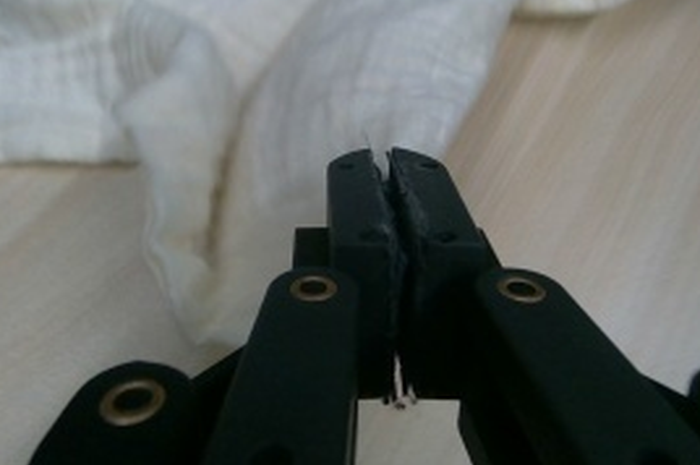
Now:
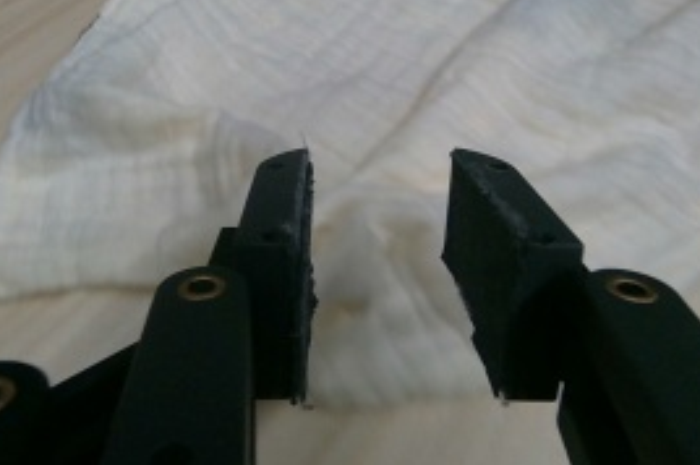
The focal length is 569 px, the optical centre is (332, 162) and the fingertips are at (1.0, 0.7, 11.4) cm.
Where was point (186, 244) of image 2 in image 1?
[108, 122]
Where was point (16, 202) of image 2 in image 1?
out of view
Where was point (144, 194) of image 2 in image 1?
[68, 78]
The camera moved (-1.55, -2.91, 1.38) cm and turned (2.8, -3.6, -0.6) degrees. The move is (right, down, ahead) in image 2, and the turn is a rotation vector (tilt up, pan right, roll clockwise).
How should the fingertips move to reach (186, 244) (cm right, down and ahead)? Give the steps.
In image 1: (108, 122)
Lens distortion: small
Corrected for the turn = (108, 122) rotated by (-2.8, 3.6, 0.6) degrees = (149, 148)
Shift in y = 148 - 244 = -96 px
Pixels from centre = 148 - 162 = -14 px
Depth = (focal length · move down - pixels from centre · move ahead) / shift = (569 · (-2.91) - (-14) · 1.38) / (-96) = (-1655.79 - (-19.32)) / (-96) = -1636.47 / (-96) = 17.0 cm
Right of the camera = (x - centre x) · depth / focal length = (186 - 332) · 17.0 / 569 = -4.4 cm
Down from the camera = (y - centre y) · depth / focal length = (244 - 162) · 17.0 / 569 = 2.4 cm
Offset = (right, down, depth) - fingertips = (-4.4, 2.4, 17.0) - (1.0, 0.7, 11.4) = (-5.4, 1.7, 5.6) cm
Between the fingers? no
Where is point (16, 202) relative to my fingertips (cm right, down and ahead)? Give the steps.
In image 1: out of view, so can't triangulate
Estimated depth ≈ 17.5 cm
Right of the camera = (x - centre x) · depth / focal length = (16 - 332) · 17.5 / 569 = -9.7 cm
Down from the camera = (y - centre y) · depth / focal length = (202 - 162) · 17.5 / 569 = 1.2 cm
Offset = (right, down, depth) - fingertips = (-9.7, 1.2, 17.5) - (1.0, 0.7, 11.4) = (-10.7, 0.5, 6.1) cm
Between the fingers? no
